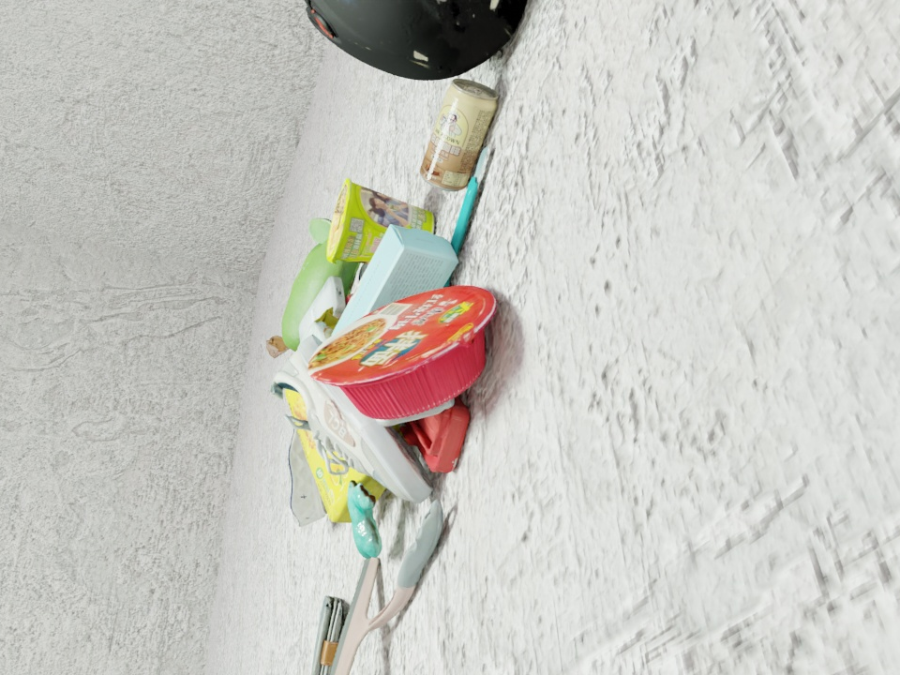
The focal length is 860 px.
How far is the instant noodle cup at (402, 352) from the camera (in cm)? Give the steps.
Edge pixels: (321, 382), (489, 290)
True size parallel to the image plane ≈ 18.5 cm
Size in pixels = sqrt((489 - 321)^2 + (382 - 290)^2) = 192 px
Depth = focal length * true size / size in pixels = 860 * 18.5 / 192 = 82.9 cm
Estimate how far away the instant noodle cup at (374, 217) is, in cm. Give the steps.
Edge pixels: (330, 220), (435, 220)
True size parallel to the image plane ≈ 13.7 cm
Size in pixels = 435 - 330 = 105 px
Depth = focal length * true size / size in pixels = 860 * 13.7 / 105 = 112.2 cm
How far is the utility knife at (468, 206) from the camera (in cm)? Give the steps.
Edge pixels: (488, 146), (454, 251)
True size parallel to the image plane ≈ 12.5 cm
Size in pixels = sqrt((488 - 454)^2 + (251 - 146)^2) = 110 px
Depth = focal length * true size / size in pixels = 860 * 12.5 / 110 = 97.7 cm
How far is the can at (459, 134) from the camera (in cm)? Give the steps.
Edge pixels: (479, 83), (440, 188)
True size parallel to the image plane ≈ 12.7 cm
Size in pixels = sqrt((479 - 440)^2 + (188 - 83)^2) = 112 px
Depth = focal length * true size / size in pixels = 860 * 12.7 / 112 = 97.5 cm
